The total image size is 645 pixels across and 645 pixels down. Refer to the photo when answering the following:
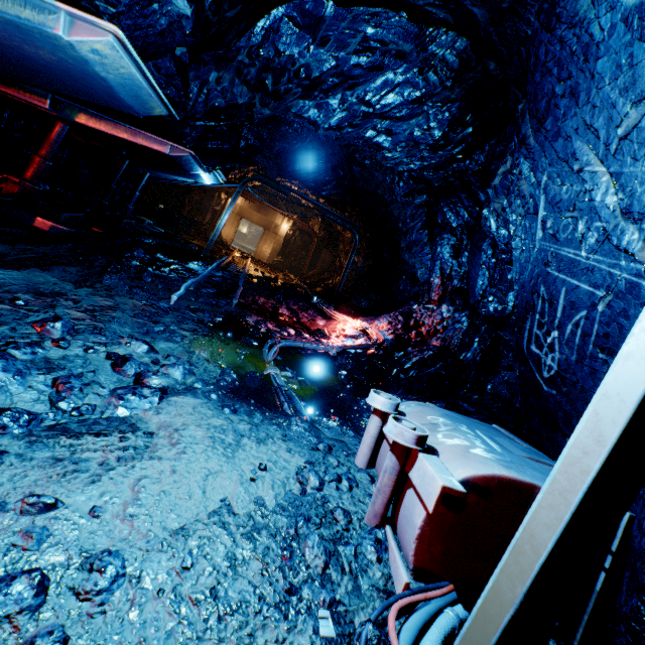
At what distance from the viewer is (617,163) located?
2.14 metres

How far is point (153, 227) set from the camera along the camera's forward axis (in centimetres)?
1052

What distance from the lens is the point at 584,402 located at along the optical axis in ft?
9.00

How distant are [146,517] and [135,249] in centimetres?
713

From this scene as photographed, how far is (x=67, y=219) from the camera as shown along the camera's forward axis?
557 centimetres

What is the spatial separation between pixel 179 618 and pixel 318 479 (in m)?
1.16

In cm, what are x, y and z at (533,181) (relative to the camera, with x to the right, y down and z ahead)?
(196, -130, 299)

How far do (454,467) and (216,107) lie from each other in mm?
5178

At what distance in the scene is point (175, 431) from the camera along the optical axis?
6.88 ft

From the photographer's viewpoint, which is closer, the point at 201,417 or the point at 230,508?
the point at 230,508

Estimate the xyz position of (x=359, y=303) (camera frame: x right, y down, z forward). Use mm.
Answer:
(1398, -709, 12258)

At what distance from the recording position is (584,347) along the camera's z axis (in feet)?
8.71

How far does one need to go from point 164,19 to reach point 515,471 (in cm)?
433

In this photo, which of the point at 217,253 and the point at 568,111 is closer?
the point at 568,111

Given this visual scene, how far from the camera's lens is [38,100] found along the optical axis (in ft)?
14.8

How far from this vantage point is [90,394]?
212 centimetres

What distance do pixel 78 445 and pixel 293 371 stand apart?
3029 mm

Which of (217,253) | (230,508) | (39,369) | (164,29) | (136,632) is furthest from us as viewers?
(217,253)

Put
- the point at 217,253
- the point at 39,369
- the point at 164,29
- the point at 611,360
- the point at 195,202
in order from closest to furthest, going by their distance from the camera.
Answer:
the point at 39,369, the point at 611,360, the point at 164,29, the point at 217,253, the point at 195,202

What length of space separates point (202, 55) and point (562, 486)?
17.6ft

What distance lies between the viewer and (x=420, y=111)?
4273 mm

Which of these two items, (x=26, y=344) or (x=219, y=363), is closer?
(x=26, y=344)

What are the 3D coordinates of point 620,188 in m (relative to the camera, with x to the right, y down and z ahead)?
(1.99, -0.89, 2.16)
